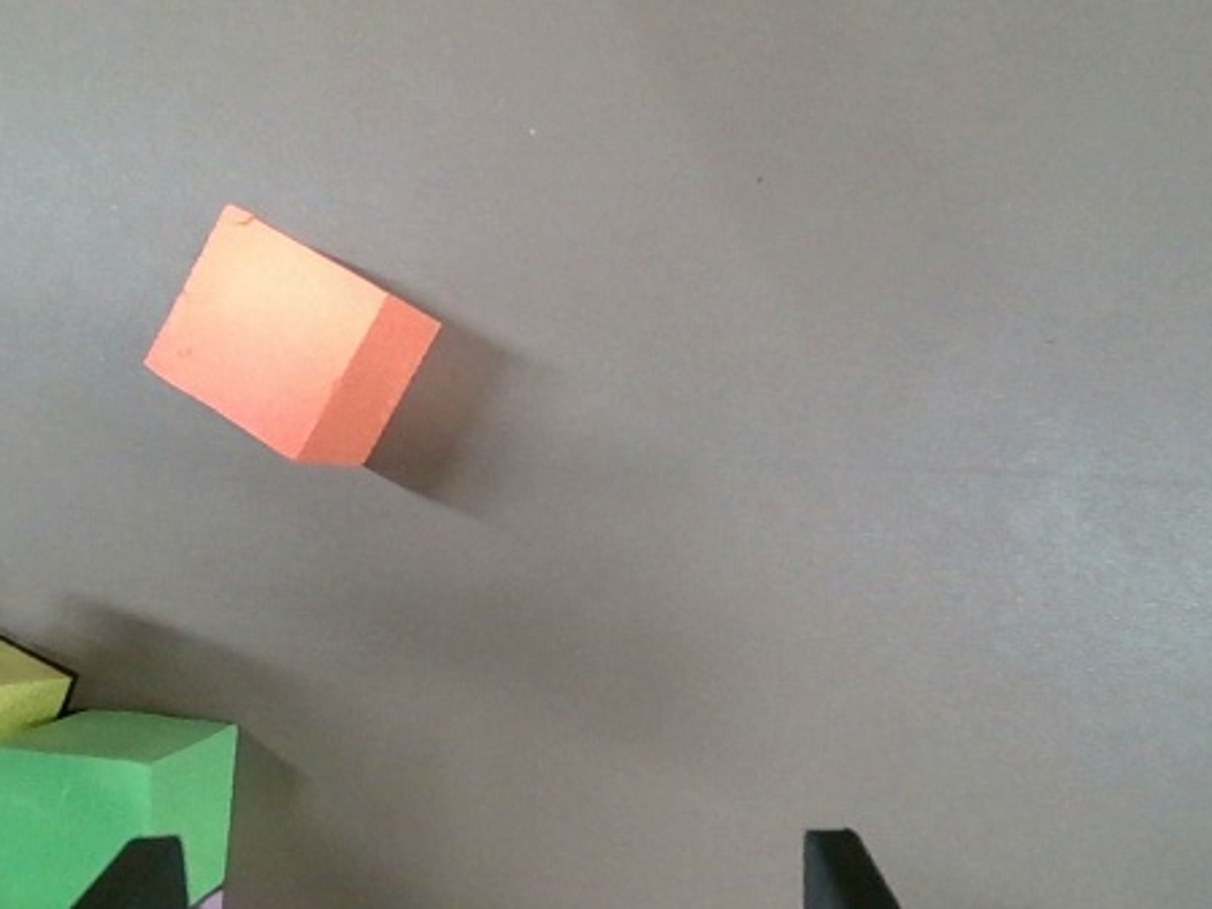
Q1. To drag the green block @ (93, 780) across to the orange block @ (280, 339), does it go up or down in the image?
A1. Up

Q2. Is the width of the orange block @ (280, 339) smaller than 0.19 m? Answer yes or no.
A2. Yes

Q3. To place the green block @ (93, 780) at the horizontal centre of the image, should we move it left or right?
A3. Right

